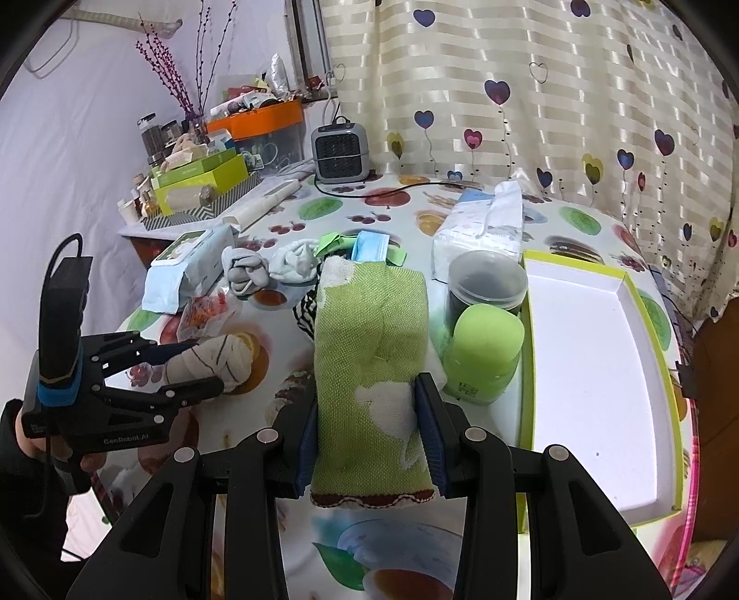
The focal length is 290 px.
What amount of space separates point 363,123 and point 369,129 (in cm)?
2.2

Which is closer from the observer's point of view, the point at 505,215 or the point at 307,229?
the point at 505,215

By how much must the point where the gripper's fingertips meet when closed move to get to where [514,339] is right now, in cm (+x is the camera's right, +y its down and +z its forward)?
(9.5, -1.7, 3.8)

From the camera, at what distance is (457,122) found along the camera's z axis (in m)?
0.534

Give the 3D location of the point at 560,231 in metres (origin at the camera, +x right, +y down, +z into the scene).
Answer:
(0.310, -0.127, 0.369)

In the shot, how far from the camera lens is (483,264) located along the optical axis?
0.227 metres

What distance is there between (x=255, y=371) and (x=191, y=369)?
6.8cm

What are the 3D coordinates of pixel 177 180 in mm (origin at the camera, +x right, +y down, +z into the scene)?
(-506, -344, 573)

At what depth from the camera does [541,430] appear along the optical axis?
173 mm

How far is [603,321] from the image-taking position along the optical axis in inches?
9.12

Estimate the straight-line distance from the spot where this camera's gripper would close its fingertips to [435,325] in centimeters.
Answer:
15.0

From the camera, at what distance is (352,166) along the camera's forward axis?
54.7cm

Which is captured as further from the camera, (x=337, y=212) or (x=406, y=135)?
(x=406, y=135)

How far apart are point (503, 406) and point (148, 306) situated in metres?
0.424

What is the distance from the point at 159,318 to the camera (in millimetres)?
323

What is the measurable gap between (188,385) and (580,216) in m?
0.615

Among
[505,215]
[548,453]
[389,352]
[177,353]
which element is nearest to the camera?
[548,453]

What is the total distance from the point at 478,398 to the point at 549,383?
0.074 metres

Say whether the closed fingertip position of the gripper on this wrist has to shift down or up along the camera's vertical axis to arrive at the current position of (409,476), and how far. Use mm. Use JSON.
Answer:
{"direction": "down", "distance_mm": 28}

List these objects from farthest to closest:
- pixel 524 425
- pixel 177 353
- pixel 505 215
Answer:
1. pixel 505 215
2. pixel 177 353
3. pixel 524 425

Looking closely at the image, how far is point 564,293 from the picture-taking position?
0.880 ft

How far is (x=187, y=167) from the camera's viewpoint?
0.555 m

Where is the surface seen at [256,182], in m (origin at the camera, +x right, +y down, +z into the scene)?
(-0.310, -0.356, 0.696)

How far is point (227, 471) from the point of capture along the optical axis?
0.212 feet

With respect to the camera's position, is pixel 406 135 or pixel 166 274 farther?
pixel 406 135

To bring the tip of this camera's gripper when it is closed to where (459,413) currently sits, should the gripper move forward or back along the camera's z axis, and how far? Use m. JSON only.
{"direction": "back", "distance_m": 0.038}

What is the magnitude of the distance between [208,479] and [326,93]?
92.9cm
